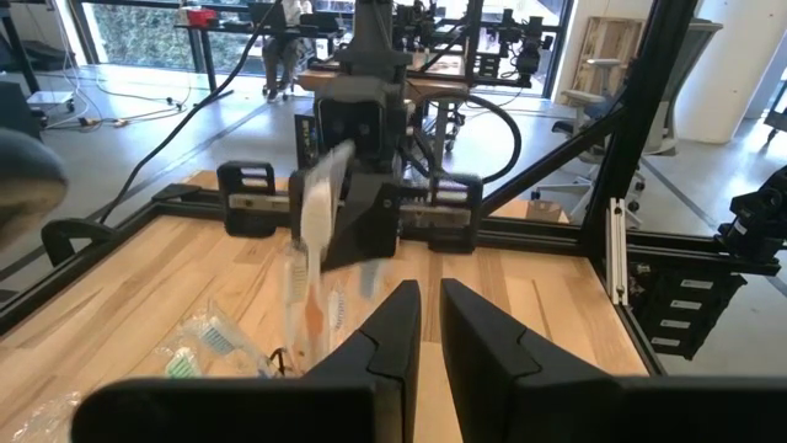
In the wrist camera, up or down from the end effector centerline, how far is the wrapped toothbrush located at (203, 345)? Report lengths in centimeters. Format: JSON Use signs: + is down. Answer: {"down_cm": 8.9}
How much left-right adjustment before the fingers are lined up with the wrapped toothbrush located at (203, 345)? Report lengths in centimeters. Format: JSON Count right as positive. Answer: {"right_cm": -12.3}
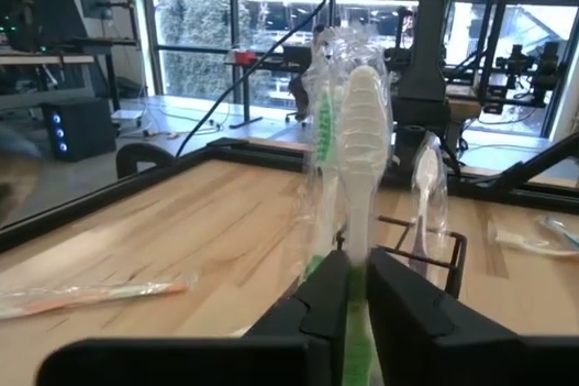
In the wrist camera, up or down from the end effector centerline, how far is the wrapped green-handled toothbrush located at (356, 143)? Report lengths in centimeters. Format: JSON Use signs: + is down. Answer: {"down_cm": -3.5}
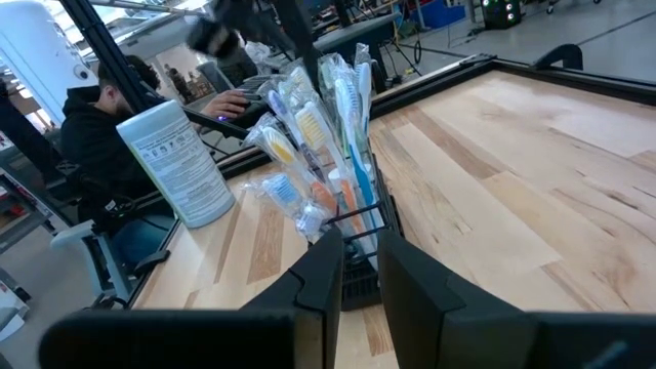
In the wrist camera, up or down from the end effector centerline, how far is the caddy located at (358, 251)? Report lengths in centimeters. Format: JSON Positive means down. Answer: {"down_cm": 8.6}
